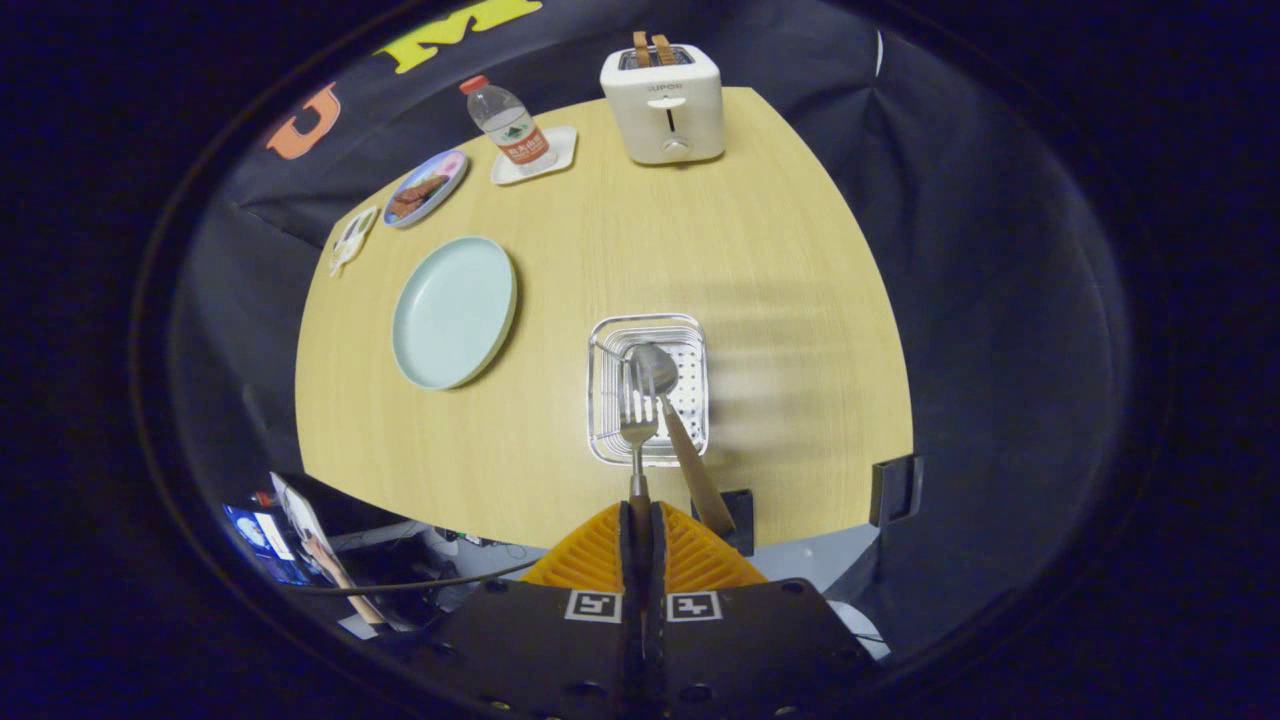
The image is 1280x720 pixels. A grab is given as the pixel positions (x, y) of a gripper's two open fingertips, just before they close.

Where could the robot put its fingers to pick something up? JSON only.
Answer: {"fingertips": [[483, 297], [538, 276]]}

